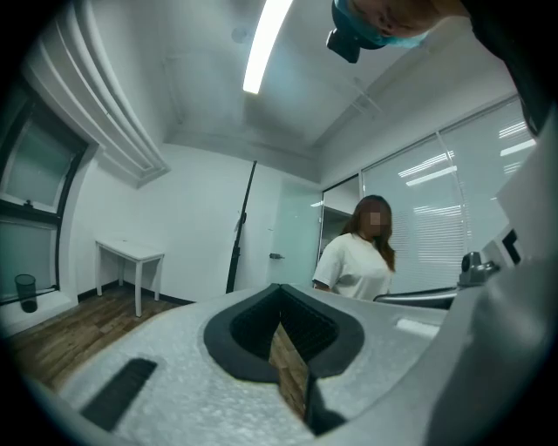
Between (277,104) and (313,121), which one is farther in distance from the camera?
(313,121)

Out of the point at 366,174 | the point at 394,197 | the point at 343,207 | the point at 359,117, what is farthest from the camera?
the point at 343,207

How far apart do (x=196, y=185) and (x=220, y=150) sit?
0.804 meters

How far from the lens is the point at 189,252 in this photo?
5.512ft

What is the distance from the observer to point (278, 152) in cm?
249.0

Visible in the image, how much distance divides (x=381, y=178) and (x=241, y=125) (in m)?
2.632

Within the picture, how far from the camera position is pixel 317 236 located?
2.337m

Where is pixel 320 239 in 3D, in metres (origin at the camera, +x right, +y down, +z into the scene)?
(0.754, 0.338, 2.349)

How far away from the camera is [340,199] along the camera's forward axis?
2.926 meters

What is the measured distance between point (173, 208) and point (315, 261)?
248.5 centimetres

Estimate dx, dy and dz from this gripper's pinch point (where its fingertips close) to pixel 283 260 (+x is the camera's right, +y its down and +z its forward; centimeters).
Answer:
(6.3, 59.8, 196.7)

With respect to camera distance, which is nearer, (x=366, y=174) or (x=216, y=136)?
(x=366, y=174)

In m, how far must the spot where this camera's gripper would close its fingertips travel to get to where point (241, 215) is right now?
0.698

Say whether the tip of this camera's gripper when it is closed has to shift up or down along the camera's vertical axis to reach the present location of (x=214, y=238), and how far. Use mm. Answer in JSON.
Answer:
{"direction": "down", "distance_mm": 205}

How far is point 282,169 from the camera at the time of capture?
242.4cm

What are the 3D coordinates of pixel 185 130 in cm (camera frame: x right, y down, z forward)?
(-180.7, -174.5, 190.8)

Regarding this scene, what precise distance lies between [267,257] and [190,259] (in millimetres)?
1157

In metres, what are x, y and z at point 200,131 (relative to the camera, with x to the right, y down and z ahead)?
(-1.517, -1.723, 2.006)

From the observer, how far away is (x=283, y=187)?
227.5 cm

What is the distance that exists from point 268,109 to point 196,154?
152.7cm

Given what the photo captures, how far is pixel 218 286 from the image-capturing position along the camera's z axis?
173.5 cm

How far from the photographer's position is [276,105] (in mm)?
1919

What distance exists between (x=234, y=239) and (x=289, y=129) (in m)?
2.441

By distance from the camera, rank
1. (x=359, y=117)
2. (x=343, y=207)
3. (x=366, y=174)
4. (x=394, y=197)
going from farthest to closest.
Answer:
(x=343, y=207), (x=359, y=117), (x=366, y=174), (x=394, y=197)

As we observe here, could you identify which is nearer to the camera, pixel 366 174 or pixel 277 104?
pixel 366 174

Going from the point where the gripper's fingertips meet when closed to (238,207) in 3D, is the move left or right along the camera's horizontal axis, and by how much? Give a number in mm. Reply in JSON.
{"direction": "left", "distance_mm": 647}

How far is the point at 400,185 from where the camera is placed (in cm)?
112.5
